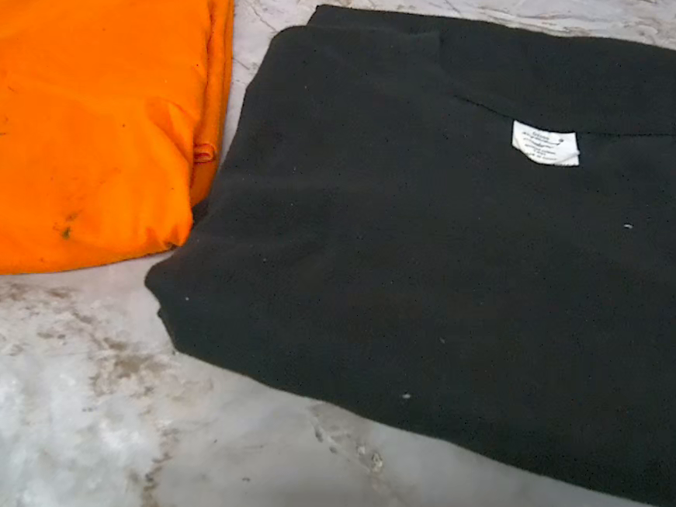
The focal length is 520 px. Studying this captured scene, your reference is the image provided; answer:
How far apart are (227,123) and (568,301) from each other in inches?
6.89

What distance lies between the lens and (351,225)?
191 mm

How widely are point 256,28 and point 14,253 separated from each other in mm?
191

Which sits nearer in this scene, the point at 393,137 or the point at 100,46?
the point at 393,137

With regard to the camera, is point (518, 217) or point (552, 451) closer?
point (552, 451)

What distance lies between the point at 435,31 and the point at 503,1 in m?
0.096

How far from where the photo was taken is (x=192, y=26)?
28.4cm

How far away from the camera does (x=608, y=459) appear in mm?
143

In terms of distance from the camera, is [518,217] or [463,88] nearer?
[518,217]

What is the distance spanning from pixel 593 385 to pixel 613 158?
0.119 m

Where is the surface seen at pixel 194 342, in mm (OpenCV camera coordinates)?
(-42, 25, 151)

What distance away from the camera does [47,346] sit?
0.586 ft

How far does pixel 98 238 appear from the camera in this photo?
0.624 feet

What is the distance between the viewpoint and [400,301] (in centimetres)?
16.8

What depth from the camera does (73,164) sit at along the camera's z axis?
0.212 m

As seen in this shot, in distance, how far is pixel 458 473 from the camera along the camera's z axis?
0.159 metres

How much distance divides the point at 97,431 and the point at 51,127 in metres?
0.130

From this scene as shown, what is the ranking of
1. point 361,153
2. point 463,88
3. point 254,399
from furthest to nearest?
point 463,88
point 361,153
point 254,399

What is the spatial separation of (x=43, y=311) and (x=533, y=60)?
0.255 metres

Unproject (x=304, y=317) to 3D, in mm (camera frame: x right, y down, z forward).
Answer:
(-10, 18, 160)

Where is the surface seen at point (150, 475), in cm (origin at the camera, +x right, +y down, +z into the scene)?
(-5.6, 6.2, 15.3)

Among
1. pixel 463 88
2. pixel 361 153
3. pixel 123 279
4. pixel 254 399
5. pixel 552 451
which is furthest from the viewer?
pixel 463 88

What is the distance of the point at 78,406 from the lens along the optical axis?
165 mm
